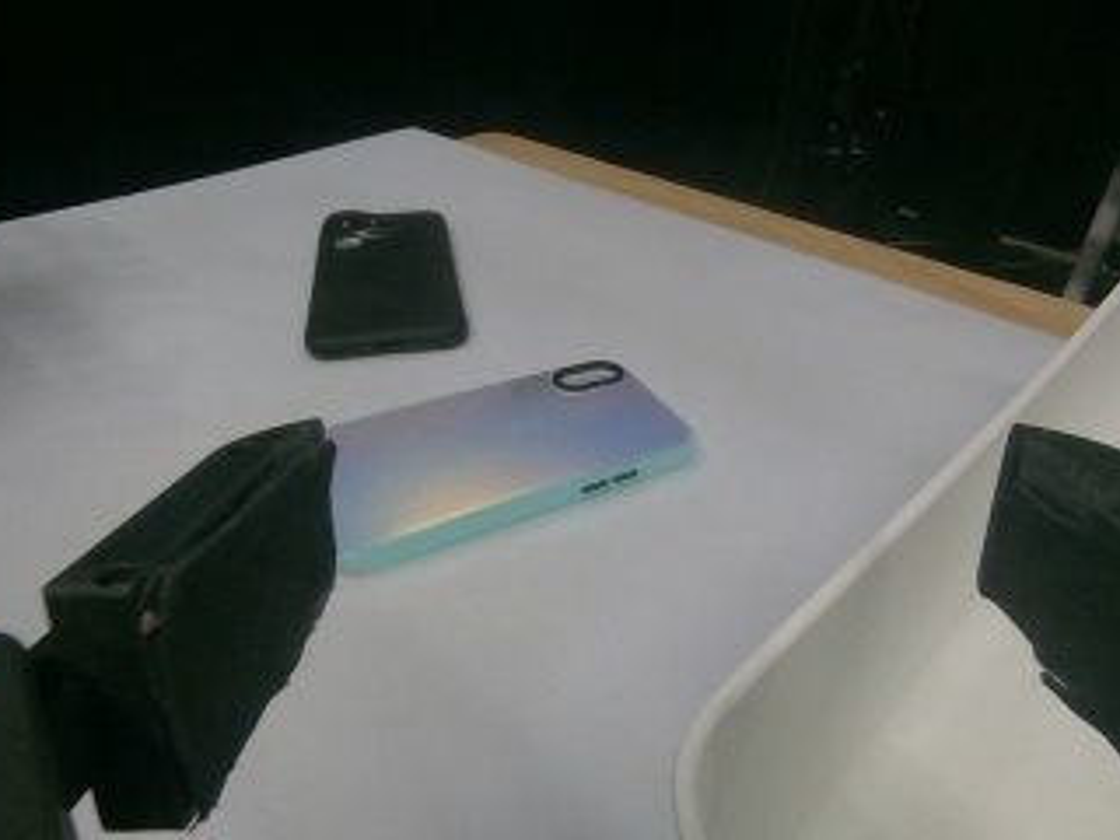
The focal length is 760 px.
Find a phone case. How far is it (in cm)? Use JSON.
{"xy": [386, 295], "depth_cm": 39.3}
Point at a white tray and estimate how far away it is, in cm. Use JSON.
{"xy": [883, 729], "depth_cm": 20.2}
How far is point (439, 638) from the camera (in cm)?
23.0
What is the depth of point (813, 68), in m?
1.483
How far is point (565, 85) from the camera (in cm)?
154.5
